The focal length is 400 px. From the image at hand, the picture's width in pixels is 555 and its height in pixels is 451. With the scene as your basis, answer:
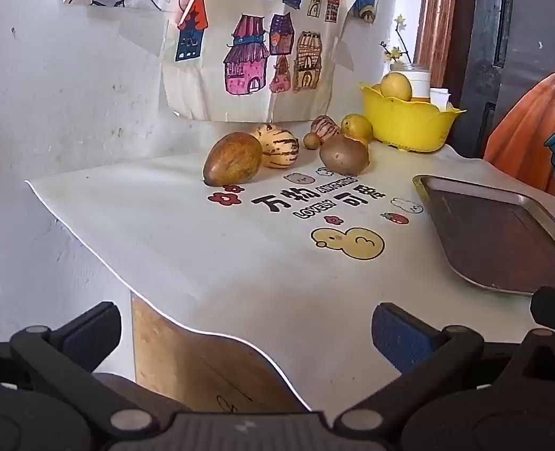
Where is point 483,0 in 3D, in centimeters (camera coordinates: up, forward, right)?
(57.7, 80.3, 55.7)

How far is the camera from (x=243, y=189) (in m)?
0.407

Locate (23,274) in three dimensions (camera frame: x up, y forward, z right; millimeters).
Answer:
(-57, 364, -276)

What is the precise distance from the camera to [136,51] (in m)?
0.375

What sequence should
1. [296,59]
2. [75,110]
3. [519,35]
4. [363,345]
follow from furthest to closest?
1. [519,35]
2. [296,59]
3. [75,110]
4. [363,345]

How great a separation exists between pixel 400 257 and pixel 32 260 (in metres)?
0.374

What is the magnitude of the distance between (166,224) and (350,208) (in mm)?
194

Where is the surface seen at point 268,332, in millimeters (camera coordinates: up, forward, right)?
(-61, 217, -5)

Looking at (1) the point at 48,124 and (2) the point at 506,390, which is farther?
(1) the point at 48,124

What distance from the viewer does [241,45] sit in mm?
480

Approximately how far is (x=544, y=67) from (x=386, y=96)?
54.4 centimetres

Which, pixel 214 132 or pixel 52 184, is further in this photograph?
pixel 214 132

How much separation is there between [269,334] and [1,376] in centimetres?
15.4

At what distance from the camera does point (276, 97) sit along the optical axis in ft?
1.844

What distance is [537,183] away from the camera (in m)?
0.883

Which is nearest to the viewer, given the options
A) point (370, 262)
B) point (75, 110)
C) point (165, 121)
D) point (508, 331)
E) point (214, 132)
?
point (508, 331)

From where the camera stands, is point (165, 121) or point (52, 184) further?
point (165, 121)

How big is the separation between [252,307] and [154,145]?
289mm

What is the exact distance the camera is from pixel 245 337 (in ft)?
0.689

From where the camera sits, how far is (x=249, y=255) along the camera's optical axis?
0.289 meters

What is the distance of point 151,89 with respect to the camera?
411mm

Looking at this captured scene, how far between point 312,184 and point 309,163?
8.7 cm

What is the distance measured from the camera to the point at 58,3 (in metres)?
0.283
